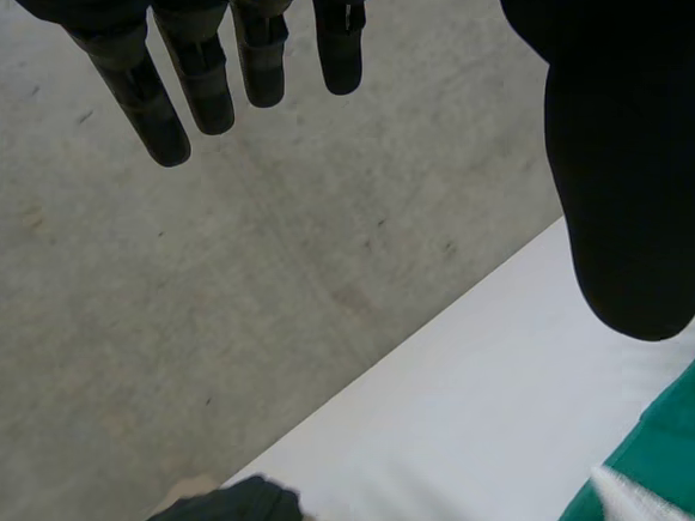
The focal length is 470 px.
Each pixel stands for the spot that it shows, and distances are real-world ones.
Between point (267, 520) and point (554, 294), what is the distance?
0.397 metres

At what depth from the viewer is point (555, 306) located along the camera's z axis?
509 mm

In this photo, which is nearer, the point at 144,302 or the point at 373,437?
the point at 373,437

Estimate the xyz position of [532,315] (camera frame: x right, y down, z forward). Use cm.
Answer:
(20.8, 6.2, 52.1)

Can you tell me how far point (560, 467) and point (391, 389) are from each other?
28.4cm

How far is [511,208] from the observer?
784 millimetres

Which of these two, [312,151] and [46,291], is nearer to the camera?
[46,291]

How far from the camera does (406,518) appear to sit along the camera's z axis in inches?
13.46

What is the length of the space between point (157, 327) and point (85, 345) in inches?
3.34

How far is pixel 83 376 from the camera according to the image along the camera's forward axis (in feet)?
1.891

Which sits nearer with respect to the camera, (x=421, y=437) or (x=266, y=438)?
(x=421, y=437)

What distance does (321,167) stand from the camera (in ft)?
2.255

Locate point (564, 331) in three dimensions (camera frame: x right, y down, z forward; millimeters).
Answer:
(211, 69, 450)

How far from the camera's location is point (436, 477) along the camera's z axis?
364 millimetres

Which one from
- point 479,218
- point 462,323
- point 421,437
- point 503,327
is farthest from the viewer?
point 479,218

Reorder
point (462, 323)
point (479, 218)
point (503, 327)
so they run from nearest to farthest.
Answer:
point (503, 327) < point (462, 323) < point (479, 218)

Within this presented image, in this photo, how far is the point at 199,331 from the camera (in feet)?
2.037

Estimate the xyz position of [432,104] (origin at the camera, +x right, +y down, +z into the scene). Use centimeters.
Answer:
(13.5, -24.8, 75.0)

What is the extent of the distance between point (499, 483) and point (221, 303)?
42.8cm

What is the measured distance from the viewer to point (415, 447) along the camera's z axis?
42.0 centimetres

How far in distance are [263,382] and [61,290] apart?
0.277m

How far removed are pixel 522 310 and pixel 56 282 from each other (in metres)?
0.564

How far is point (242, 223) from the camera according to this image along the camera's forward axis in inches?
25.50
